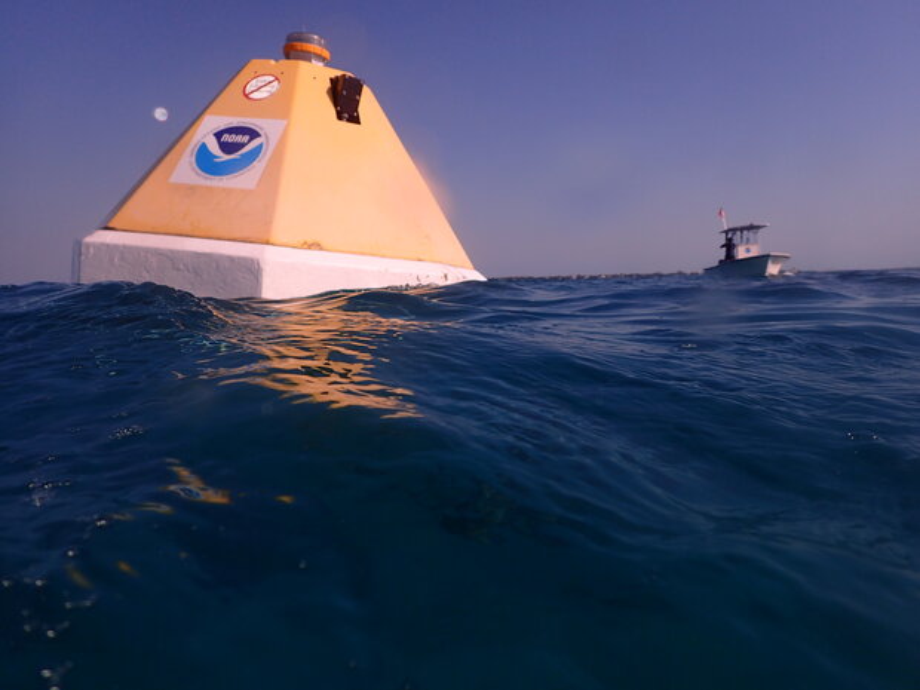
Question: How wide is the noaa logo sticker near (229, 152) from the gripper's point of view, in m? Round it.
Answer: 0.30 meters

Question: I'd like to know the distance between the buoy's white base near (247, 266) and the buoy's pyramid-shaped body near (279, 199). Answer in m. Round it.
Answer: 0.33 meters

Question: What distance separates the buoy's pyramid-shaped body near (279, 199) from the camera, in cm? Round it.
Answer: 211 centimeters

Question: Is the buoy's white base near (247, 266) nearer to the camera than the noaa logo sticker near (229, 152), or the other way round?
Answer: The buoy's white base

